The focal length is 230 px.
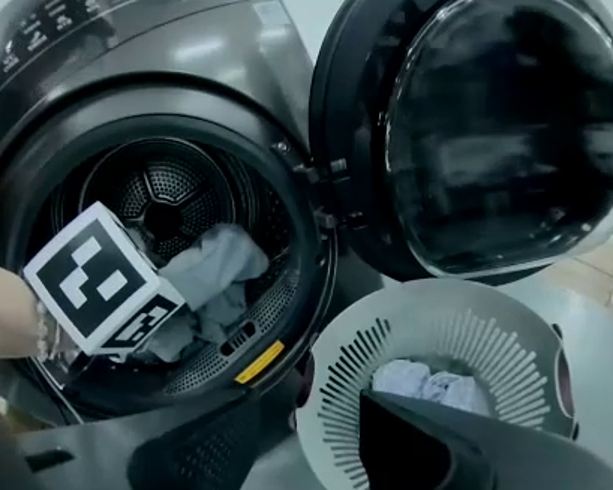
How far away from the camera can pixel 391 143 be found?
0.19m

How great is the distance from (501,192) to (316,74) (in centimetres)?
24.0

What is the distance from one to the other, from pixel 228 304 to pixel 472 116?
1.277 feet

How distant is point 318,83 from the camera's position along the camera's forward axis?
0.20 m

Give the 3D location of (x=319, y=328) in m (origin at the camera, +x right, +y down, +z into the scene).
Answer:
(0.024, 0.150, 0.386)

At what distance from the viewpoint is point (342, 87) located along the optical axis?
191 millimetres

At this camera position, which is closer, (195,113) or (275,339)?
(195,113)

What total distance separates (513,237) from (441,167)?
0.531ft

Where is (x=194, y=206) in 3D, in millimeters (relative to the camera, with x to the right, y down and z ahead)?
(-340, -126, 655)

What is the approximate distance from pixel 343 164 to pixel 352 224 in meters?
0.08

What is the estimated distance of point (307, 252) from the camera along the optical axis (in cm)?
34.4

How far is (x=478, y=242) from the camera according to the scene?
0.837 feet

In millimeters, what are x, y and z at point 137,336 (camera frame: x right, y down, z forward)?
(-122, 61, 131)

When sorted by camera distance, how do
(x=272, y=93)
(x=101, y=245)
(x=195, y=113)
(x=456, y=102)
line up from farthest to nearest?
1. (x=272, y=93)
2. (x=195, y=113)
3. (x=456, y=102)
4. (x=101, y=245)

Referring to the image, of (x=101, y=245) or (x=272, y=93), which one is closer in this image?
(x=101, y=245)

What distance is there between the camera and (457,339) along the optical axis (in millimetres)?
363

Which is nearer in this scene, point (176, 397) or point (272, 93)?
point (272, 93)

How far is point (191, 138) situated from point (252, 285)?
265mm

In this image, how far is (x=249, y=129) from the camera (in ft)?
0.80

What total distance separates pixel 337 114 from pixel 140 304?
224mm

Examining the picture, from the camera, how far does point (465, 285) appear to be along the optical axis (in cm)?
28.7

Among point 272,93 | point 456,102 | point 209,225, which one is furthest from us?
point 209,225

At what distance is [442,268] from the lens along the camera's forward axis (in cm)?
26.2
